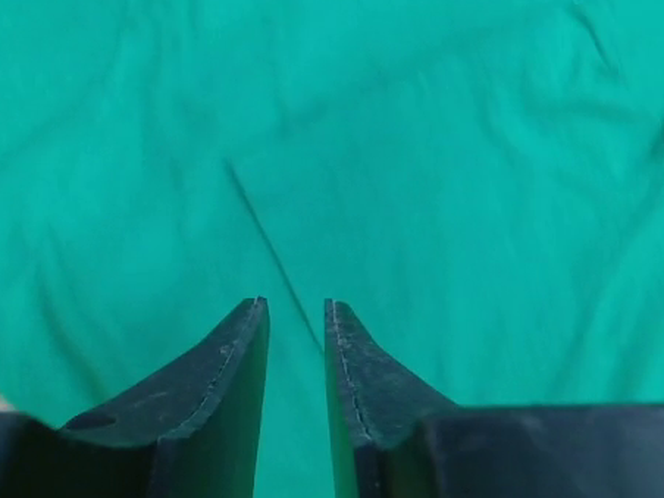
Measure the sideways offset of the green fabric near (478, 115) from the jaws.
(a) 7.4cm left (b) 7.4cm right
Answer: (b)
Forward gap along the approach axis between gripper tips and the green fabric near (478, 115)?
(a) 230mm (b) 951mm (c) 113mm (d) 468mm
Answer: (c)
